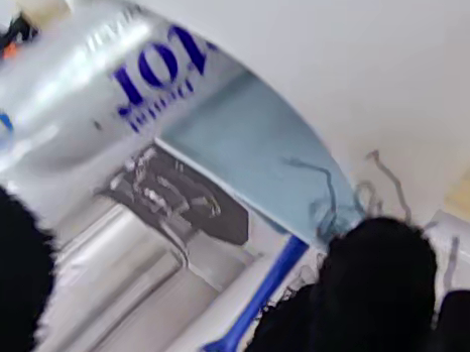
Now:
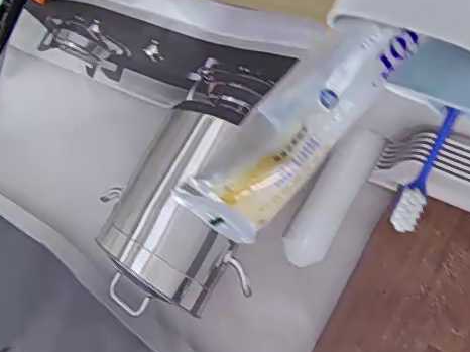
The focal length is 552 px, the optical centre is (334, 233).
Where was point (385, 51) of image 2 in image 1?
[129, 66]
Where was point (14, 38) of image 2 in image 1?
out of view
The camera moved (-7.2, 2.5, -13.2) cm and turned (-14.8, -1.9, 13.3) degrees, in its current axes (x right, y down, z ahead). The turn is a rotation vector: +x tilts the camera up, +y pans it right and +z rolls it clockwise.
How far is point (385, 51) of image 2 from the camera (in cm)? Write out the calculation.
In image 1: (129, 66)
Lens distortion: small
With the camera's turn undone = (129, 66) rotated by (14.8, 1.9, -13.3) degrees = (75, -44)
Parallax in x = 75 - 385 = -310 px
Pixels from centre = 75 - 334 = -259 px
Depth = (focal length * move right - pixels from centre * move ahead) / parallax = (552 * (-7.2) - (-259) * (-13.2)) / (-310) = (-3974.4 - 3418.8) / (-310) = -7393.2 / (-310) = 23.8 cm
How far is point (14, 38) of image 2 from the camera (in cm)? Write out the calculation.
In image 1: out of view, so can't triangulate
Depth ≈ 101.0 cm
